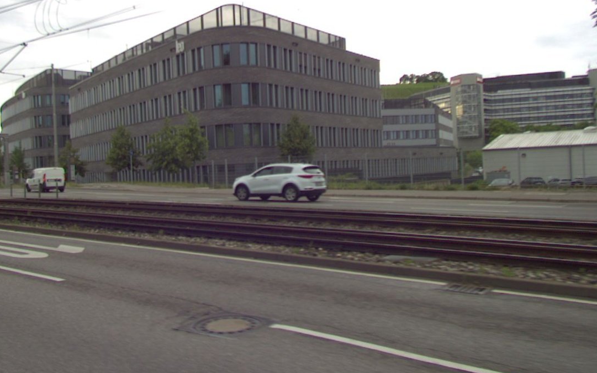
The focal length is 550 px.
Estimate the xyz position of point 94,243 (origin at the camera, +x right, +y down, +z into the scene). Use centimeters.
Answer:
(-442, 120, 1148)

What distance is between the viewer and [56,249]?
34.0ft

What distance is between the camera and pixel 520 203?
21608 millimetres

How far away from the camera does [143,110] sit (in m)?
58.7

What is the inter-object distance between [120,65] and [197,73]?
1644 cm

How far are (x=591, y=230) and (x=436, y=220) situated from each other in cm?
307

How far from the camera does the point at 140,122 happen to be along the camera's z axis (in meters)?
59.4

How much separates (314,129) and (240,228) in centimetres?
4599

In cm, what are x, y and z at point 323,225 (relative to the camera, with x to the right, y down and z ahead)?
(58, 92, 1368)

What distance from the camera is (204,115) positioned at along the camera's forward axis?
50.5m

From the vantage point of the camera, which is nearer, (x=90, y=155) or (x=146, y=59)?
(x=146, y=59)

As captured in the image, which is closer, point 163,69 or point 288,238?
point 288,238

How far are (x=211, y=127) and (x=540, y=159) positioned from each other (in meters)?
46.9

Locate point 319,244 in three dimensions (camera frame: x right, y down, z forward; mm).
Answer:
(351, 1026, 10366)

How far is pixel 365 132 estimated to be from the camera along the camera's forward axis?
68059 millimetres

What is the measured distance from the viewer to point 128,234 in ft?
40.1

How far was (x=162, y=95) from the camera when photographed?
181ft

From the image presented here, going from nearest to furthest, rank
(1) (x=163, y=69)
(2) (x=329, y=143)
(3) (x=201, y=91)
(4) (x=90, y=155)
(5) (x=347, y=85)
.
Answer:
(3) (x=201, y=91), (1) (x=163, y=69), (2) (x=329, y=143), (5) (x=347, y=85), (4) (x=90, y=155)

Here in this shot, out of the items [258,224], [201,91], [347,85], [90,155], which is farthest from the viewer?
[90,155]

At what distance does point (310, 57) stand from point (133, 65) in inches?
780

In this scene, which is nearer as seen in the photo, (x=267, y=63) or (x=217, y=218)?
(x=217, y=218)

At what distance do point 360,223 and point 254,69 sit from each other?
127ft

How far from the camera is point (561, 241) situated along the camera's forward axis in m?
9.60
